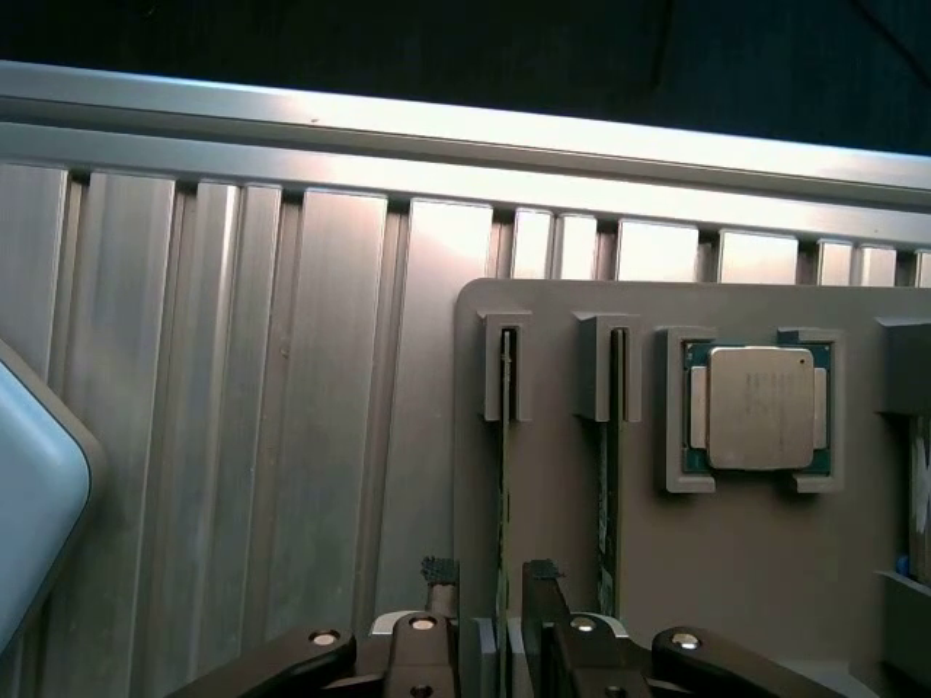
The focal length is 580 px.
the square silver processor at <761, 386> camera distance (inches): 8
